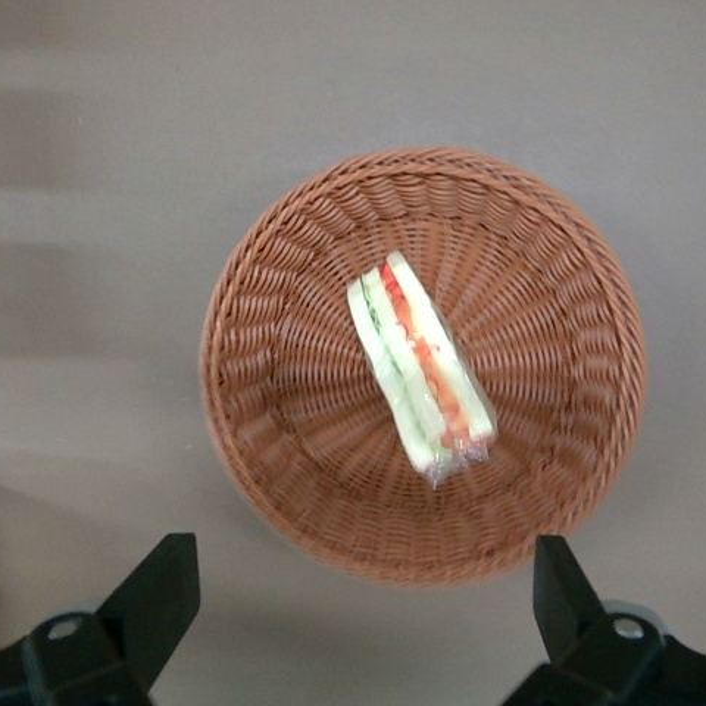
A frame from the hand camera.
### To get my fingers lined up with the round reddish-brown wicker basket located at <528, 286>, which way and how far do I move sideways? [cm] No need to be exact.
Estimate: 10 centimeters to the right.

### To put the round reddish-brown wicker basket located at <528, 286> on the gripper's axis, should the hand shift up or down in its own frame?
Go up.

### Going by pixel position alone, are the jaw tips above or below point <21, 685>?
In the photo, the jaw tips are above point <21, 685>.

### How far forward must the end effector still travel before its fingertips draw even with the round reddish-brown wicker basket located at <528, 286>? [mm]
Approx. 253 millimeters.

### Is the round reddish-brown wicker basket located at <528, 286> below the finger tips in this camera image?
No.

